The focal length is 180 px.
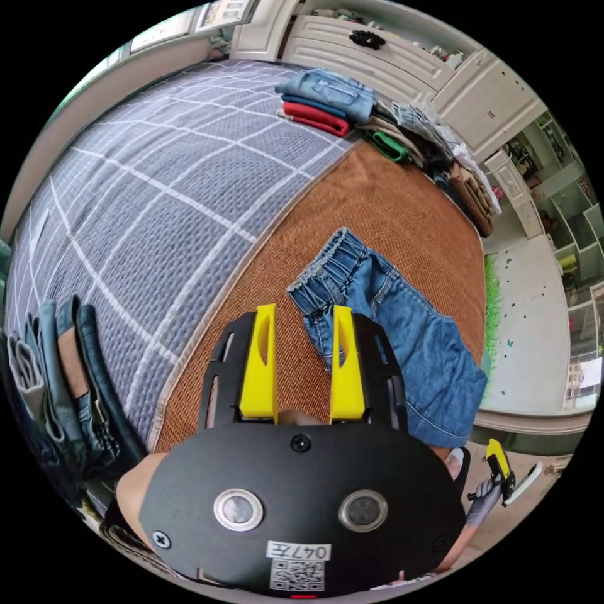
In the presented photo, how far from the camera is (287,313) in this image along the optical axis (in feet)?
0.81

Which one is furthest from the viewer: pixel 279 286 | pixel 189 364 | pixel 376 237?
pixel 376 237

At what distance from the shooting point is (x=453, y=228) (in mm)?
452

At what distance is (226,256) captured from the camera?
0.24m

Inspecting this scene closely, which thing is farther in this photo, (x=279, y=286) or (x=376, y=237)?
(x=376, y=237)

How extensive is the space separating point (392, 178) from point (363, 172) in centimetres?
11.4

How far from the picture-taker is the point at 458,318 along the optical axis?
361 millimetres

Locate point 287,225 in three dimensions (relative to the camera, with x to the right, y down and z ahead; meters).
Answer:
(-0.026, -0.137, 0.279)

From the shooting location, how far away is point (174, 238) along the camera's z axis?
22.1cm

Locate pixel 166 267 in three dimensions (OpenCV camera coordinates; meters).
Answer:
(-0.202, -0.059, 0.211)

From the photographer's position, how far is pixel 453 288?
1.242 feet

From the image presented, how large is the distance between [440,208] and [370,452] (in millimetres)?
730

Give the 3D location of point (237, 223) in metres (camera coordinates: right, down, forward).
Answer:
(-0.105, -0.133, 0.254)

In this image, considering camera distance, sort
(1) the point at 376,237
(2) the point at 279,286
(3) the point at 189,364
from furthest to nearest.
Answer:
1. (1) the point at 376,237
2. (2) the point at 279,286
3. (3) the point at 189,364

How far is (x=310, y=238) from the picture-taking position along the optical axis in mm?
285

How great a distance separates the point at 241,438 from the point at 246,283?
216 millimetres

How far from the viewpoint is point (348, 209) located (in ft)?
1.07

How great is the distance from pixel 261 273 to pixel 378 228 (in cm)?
26.8

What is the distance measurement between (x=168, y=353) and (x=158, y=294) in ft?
0.28

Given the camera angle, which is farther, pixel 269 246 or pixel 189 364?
pixel 269 246

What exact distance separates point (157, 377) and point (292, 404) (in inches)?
7.47

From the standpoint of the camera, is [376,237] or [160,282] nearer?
[160,282]

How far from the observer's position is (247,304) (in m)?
0.23
